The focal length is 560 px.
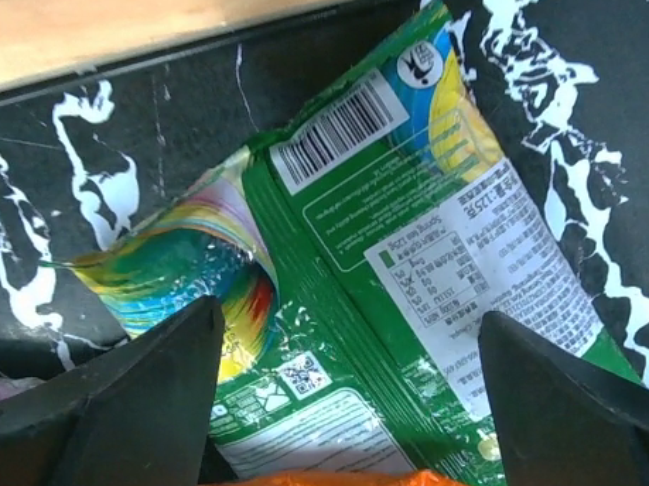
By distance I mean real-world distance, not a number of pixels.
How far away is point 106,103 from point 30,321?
0.259 ft

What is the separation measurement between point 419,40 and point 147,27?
0.07 meters

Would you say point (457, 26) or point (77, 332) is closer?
point (457, 26)

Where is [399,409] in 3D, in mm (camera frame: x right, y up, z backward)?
(21, -47, -155)

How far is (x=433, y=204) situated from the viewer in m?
0.14

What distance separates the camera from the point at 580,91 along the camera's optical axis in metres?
0.16

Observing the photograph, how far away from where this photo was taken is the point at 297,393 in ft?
0.52

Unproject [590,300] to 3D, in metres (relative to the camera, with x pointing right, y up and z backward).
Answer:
(0.085, -0.018, -0.172)

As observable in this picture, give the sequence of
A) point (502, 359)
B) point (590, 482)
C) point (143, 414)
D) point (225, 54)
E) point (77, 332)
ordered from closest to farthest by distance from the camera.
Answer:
point (590, 482)
point (143, 414)
point (502, 359)
point (225, 54)
point (77, 332)

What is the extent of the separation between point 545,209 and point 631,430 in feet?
0.35

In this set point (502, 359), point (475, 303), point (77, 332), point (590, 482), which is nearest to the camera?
point (590, 482)

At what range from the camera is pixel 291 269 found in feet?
0.49

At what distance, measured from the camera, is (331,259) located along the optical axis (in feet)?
0.48

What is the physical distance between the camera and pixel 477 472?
0.16 meters

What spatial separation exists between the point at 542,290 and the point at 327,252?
5.9cm

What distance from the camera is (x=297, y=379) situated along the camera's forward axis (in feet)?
0.51

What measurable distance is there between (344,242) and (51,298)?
0.11 meters

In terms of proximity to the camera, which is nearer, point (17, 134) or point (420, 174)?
point (420, 174)

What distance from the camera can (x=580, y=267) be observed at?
0.561ft

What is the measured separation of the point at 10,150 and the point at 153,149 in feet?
0.15

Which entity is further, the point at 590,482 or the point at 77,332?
the point at 77,332

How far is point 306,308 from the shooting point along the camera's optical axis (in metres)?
0.15

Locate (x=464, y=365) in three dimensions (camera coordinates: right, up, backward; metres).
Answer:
(0.039, -0.034, -0.150)
